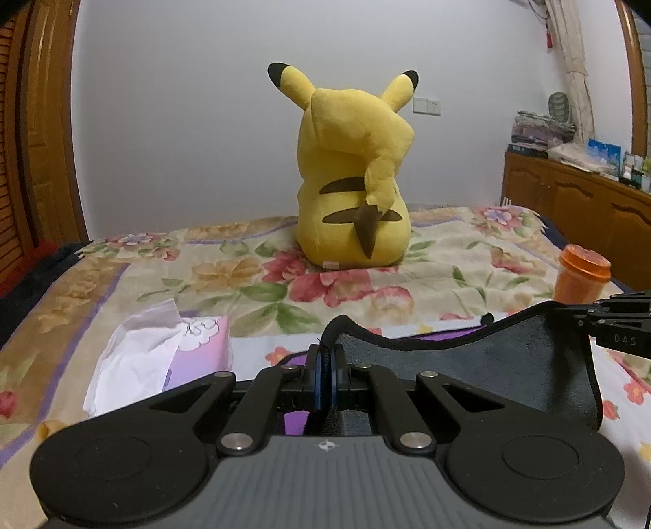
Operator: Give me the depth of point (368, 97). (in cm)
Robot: about 51.3 centimetres
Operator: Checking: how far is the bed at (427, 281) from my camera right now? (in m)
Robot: about 0.552 metres
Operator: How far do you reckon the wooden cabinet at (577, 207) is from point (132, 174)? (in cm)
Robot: about 230.9 centimetres
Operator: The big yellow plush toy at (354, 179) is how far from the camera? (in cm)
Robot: about 54.0 centimetres
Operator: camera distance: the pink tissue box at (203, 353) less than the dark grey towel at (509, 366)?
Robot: no
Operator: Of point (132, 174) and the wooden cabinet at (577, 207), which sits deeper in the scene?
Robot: point (132, 174)
